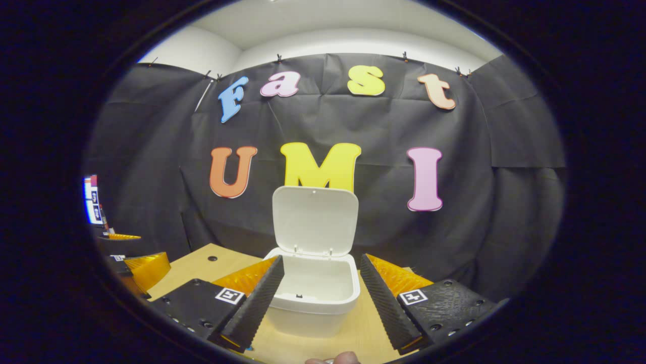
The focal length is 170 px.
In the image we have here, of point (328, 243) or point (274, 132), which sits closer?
point (328, 243)

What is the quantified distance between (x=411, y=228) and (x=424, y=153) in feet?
1.189

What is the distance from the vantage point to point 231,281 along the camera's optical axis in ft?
0.268

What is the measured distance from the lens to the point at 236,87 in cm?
73.7

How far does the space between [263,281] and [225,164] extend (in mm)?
821

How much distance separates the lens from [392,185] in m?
0.606

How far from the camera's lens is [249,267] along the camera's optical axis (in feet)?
0.361

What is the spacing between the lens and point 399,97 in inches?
23.55

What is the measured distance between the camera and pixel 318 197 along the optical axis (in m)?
0.342

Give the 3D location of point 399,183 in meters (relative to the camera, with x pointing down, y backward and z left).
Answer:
(-0.021, -0.596, -0.306)

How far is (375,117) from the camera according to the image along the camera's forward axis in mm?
632

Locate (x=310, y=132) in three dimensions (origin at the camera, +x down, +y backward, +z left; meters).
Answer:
(-0.280, -0.675, 0.059)

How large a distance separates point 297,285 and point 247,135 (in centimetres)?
78.1

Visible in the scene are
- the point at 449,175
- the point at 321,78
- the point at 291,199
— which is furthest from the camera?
the point at 321,78

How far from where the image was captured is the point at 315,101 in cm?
68.3

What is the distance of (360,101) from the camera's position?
0.644 meters

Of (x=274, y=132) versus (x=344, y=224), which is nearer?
(x=344, y=224)

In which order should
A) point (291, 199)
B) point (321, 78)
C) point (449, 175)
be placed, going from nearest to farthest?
point (291, 199), point (449, 175), point (321, 78)

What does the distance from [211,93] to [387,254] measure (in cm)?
157.5

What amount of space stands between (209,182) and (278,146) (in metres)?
0.457

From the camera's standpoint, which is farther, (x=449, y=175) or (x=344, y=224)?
(x=449, y=175)

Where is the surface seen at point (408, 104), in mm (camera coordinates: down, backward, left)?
(-445, -587, -398)

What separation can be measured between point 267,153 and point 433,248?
94.1 cm
